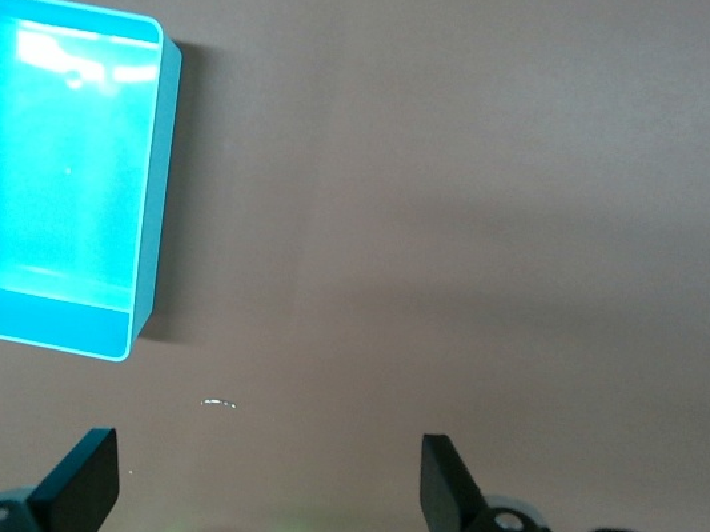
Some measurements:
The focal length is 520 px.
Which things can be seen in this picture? A blue container, two dark gripper fingers and a plain surface with a small shiny mark are in view.
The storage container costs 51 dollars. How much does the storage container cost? 51 dollars
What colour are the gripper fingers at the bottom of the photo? Black
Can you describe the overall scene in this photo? A shiny, open rectangular container in bright blue sits at the upper left on a plain, greyish-brown surface. Two dark gripper fingers reach in from the bottom edge. The rest of the surface is mostly empty, with soft shadows and a small shiny mark.
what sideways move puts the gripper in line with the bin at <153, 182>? Compared with the fingertips, the bin at <153, 182> sits off to the side by 13.9 centimetres to the left.
